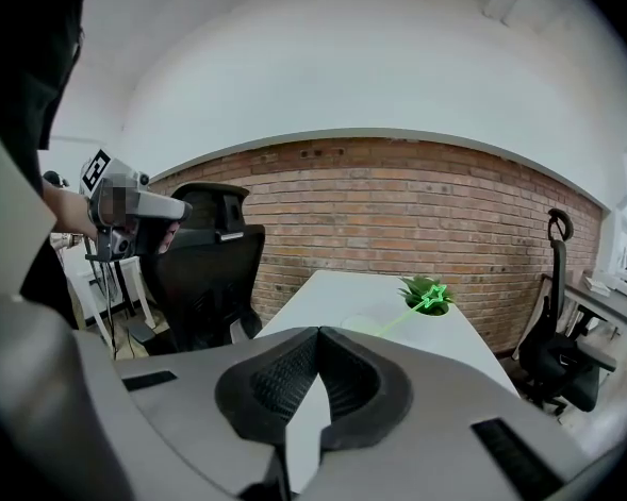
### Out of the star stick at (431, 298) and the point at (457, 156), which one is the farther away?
The point at (457, 156).

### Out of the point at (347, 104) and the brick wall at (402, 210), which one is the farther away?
The brick wall at (402, 210).

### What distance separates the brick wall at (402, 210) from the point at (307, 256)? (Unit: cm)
56.9 cm.

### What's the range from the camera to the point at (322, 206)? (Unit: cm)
83.3 cm.

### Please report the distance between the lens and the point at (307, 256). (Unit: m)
0.907 m.

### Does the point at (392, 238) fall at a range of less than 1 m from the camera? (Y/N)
Y.

